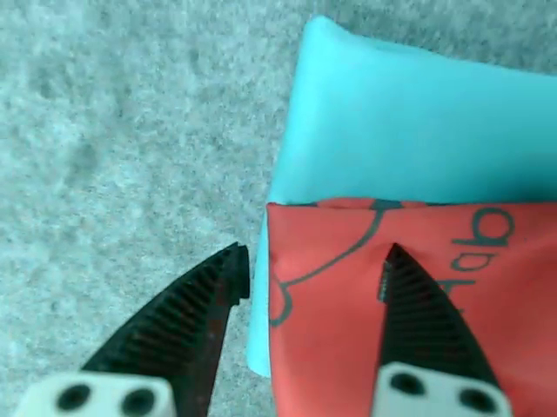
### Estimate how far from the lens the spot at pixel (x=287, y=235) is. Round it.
12 centimetres

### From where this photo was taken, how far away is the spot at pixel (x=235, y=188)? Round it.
15 centimetres

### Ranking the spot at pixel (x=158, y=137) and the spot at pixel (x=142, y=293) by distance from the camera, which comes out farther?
the spot at pixel (x=142, y=293)

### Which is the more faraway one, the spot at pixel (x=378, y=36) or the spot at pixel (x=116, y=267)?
the spot at pixel (x=116, y=267)

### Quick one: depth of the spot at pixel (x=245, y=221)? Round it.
16 centimetres

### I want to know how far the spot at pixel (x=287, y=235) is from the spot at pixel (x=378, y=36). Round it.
7 centimetres

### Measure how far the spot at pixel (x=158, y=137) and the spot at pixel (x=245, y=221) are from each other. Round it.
5 centimetres

